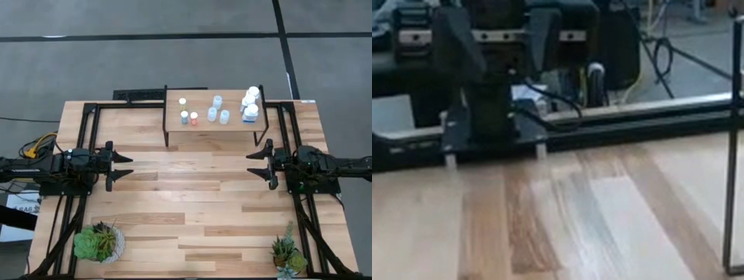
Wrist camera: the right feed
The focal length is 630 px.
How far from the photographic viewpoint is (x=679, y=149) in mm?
721

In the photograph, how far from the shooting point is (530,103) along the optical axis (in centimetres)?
79.1

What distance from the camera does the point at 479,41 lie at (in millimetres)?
580

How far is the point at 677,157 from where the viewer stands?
0.70 m

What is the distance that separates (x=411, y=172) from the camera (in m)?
0.73

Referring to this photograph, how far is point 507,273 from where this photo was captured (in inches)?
18.85

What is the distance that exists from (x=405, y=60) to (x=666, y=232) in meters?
0.28

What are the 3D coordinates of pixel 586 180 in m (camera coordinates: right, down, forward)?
(0.030, 0.044, 0.659)

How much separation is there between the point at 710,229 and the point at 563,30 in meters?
0.22

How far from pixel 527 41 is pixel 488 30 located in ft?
0.12

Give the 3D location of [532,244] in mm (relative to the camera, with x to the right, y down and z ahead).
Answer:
(-22, 89, 524)

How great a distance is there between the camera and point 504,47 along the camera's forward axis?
585 millimetres

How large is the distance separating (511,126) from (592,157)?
10.4cm

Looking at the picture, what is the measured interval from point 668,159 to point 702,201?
0.12 meters

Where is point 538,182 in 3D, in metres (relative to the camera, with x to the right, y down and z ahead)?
(-0.021, 0.046, 0.666)

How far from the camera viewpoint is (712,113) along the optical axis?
2.715 feet

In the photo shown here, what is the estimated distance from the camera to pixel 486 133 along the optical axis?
74.5cm
